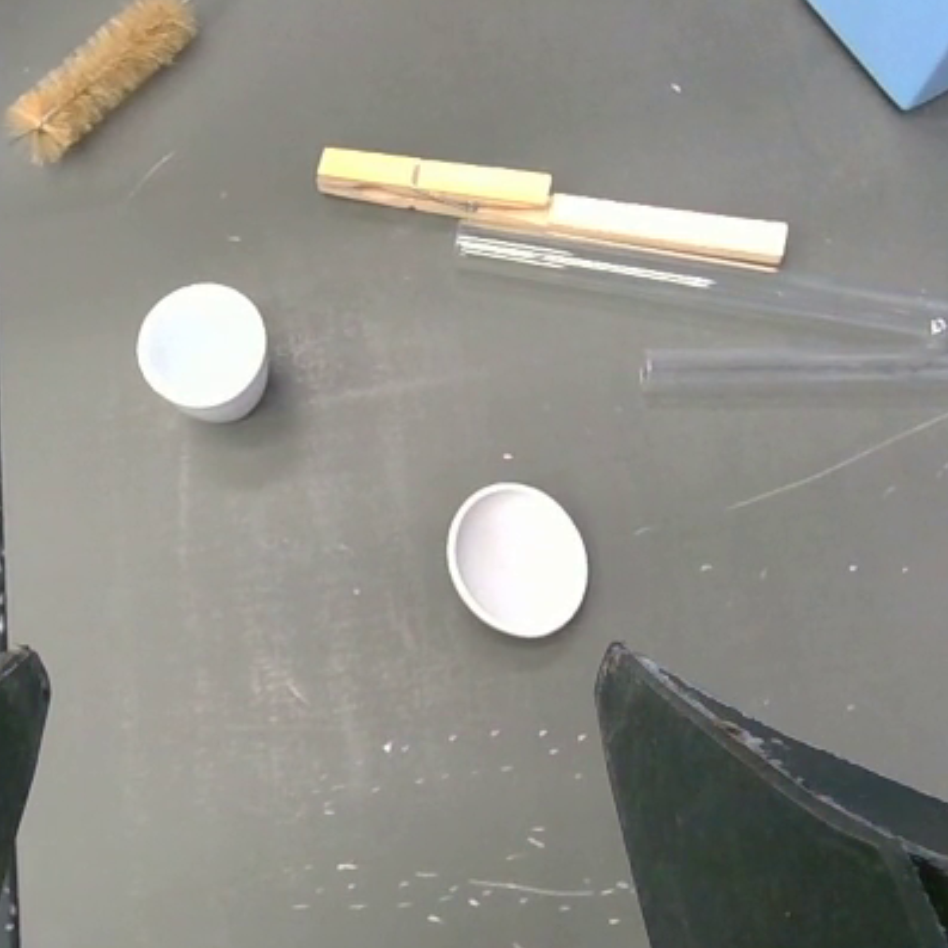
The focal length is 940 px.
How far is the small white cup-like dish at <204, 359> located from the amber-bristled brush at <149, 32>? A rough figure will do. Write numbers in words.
Sixteen centimetres.
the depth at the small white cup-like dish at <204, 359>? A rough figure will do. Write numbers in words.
Thirty-three centimetres.
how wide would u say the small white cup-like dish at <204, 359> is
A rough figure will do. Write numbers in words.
Four centimetres.
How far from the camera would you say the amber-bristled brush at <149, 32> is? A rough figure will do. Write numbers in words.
Thirty-nine centimetres.
